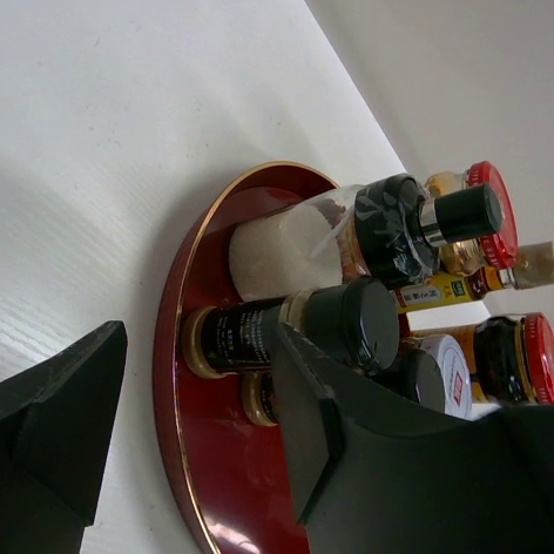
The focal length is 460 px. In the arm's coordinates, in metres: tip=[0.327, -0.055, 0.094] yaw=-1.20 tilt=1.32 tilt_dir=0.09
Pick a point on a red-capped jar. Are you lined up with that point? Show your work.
Red-capped jar: pixel (463, 257)
Spot straight below the gripper: (65, 357)
Gap right in the image ≈ 0.176 m
Gap up in the image ≈ 0.064 m
Image right, in the arm's axes = (cos(yaw), sin(yaw)) = (cos(-1.20), sin(-1.20)) = (0.362, -0.932)
Image up, in the arm's axes = (-sin(yaw), cos(yaw)) = (0.932, 0.362)
Move = gap right * image right + gap up * image up = 0.176 * (0.362, -0.932) + 0.064 * (0.932, 0.362) = (0.123, -0.141) m
Goal = tip + move = (0.327, -0.055) + (0.123, -0.141) = (0.450, -0.196) m
Length of the move = sqrt(0.123^2 + (-0.141)^2) = 0.187 m
Lined up (within 0.02 m)? 0.187 >= 0.02, so no
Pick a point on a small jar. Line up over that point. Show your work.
Small jar: pixel (379, 230)
Spot straight below the gripper: (65, 357)
Gap right in the image ≈ 0.097 m
Gap up in the image ≈ 0.060 m
Image right, in the arm's axes = (cos(yaw), sin(yaw)) = (cos(-1.20), sin(-1.20)) = (0.362, -0.932)
Image up, in the arm's axes = (-sin(yaw), cos(yaw)) = (0.932, 0.362)
Move = gap right * image right + gap up * image up = 0.097 * (0.362, -0.932) + 0.060 * (0.932, 0.362) = (0.091, -0.069) m
Goal = tip + move = (0.327, -0.055) + (0.091, -0.069) = (0.418, -0.124) m
Length of the move = sqrt(0.091^2 + (-0.069)^2) = 0.114 m
Already lined up (within 0.02 m)? 0.114 >= 0.02, so no
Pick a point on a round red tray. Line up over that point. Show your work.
Round red tray: pixel (223, 461)
Spot straight below the gripper: (65, 357)
Gap right in the image ≈ 0.101 m
Gap up in the image ≈ -0.048 m
Image right, in the arm's axes = (cos(yaw), sin(yaw)) = (cos(-1.20), sin(-1.20)) = (0.362, -0.932)
Image up, in the arm's axes = (-sin(yaw), cos(yaw)) = (0.932, 0.362)
Move = gap right * image right + gap up * image up = 0.101 * (0.362, -0.932) + (-0.048) * (0.932, 0.362) = (-0.008, -0.112) m
Goal = tip + move = (0.327, -0.055) + (-0.008, -0.112) = (0.319, -0.167) m
Length of the move = sqrt((-0.008)^2 + (-0.112)^2) = 0.112 m
Already lined up (within 0.02 m)? 0.112 >= 0.02, so no
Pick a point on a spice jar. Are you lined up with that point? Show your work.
Spice jar: pixel (509, 350)
Spot straight below the gripper: (65, 357)
Gap right in the image ≈ 0.251 m
Gap up in the image ≈ 0.018 m
Image right, in the arm's axes = (cos(yaw), sin(yaw)) = (cos(-1.20), sin(-1.20)) = (0.362, -0.932)
Image up, in the arm's axes = (-sin(yaw), cos(yaw)) = (0.932, 0.362)
Move = gap right * image right + gap up * image up = 0.251 * (0.362, -0.932) + 0.018 * (0.932, 0.362) = (0.108, -0.227) m
Goal = tip + move = (0.327, -0.055) + (0.108, -0.227) = (0.435, -0.282) m
Length of the move = sqrt(0.108^2 + (-0.227)^2) = 0.251 m
Lined up (within 0.02 m)? 0.251 >= 0.02, so no
